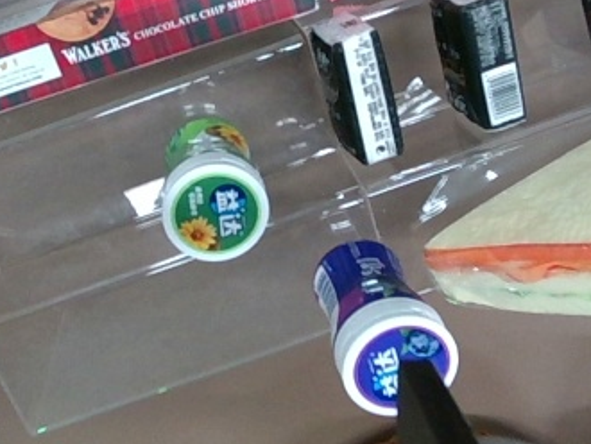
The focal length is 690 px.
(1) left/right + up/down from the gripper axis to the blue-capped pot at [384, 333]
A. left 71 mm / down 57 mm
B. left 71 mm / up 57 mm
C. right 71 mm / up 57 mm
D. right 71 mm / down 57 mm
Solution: D. right 71 mm / down 57 mm
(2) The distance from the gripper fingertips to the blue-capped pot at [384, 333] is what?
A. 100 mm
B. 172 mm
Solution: B. 172 mm
